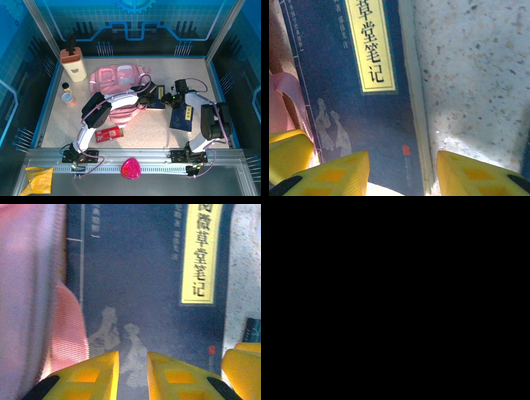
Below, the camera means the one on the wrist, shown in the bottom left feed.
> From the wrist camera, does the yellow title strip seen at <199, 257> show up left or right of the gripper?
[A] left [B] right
[B]
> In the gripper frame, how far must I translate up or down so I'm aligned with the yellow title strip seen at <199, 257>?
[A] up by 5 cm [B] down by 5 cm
[A]
